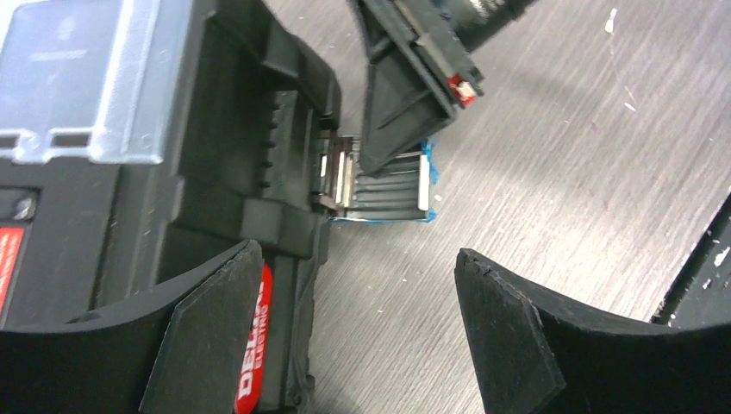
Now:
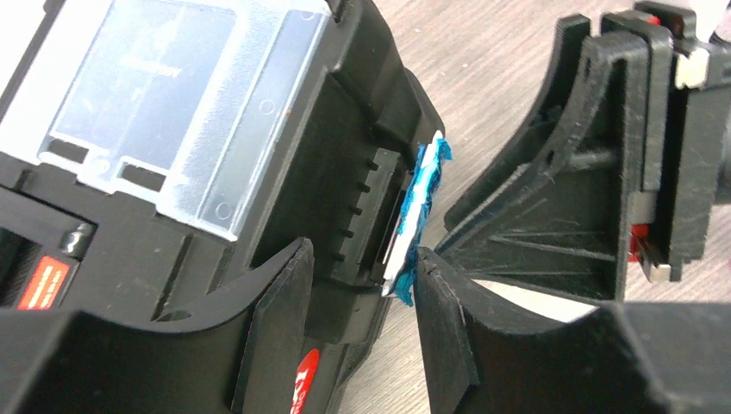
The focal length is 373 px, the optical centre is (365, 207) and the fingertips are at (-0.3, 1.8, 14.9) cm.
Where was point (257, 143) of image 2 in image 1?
[161, 84]
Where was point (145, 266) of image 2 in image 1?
[89, 199]
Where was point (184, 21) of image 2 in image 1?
[80, 13]
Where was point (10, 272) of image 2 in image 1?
out of view
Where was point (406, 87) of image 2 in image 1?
[283, 34]
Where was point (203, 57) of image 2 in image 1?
[102, 34]
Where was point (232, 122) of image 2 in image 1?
[136, 74]
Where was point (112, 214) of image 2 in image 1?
[52, 176]
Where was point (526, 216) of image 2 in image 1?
[385, 99]
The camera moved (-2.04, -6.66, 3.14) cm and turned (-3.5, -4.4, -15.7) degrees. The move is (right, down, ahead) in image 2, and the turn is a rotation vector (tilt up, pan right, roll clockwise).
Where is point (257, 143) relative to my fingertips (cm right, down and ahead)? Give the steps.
Same point in image 1: (161, 84)
Lens distortion: small
Without the rotation = (161, 84) rotated by (3.5, 4.4, 15.7) degrees = (235, 16)
Shift in y = 16 - 143 = -127 px
Pixels from centre = 16 - 207 = -191 px
Depth = (focal length * move down - pixels from centre * move ahead) / shift = (373 * (-6.66) - (-191) * 3.14) / (-127) = (-2484.18 - (-599.74)) / (-127) = -1884.44 / (-127) = 14.8 cm
Right of the camera = (x - centre x) * depth / focal length = (257 - 365) * 14.8 / 373 = -4.3 cm
Down from the camera = (y - centre y) * depth / focal length = (143 - 207) * 14.8 / 373 = -2.5 cm
From the fingertips = (right, down, depth) - fingertips = (-4.3, -2.5, 14.8) - (-0.3, 1.8, 14.9) = (-4.0, -4.3, -0.1) cm
Between the fingers? no
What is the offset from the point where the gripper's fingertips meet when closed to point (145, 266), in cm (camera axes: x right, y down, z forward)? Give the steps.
Same point in image 1: (89, 199)
Lens distortion: small
Without the rotation = (89, 199) rotated by (3.5, 4.4, 15.7) degrees = (143, 110)
Shift in y = 110 - 266 = -156 px
Pixels from centre = 110 - 207 = -97 px
Depth = (focal length * move down - pixels from centre * move ahead) / shift = (373 * (-6.66) - (-97) * 3.14) / (-156) = (-2484.18 - (-304.58)) / (-156) = -2179.6 / (-156) = 14.0 cm
Right of the camera = (x - centre x) * depth / focal length = (145 - 365) * 14.0 / 373 = -8.3 cm
Down from the camera = (y - centre y) * depth / focal length = (266 - 207) * 14.0 / 373 = 2.2 cm
From the fingertips = (right, down, depth) - fingertips = (-8.3, 2.2, 14.0) - (-0.3, 1.8, 14.9) = (-8.0, 0.4, -0.9) cm
Between the fingers? no
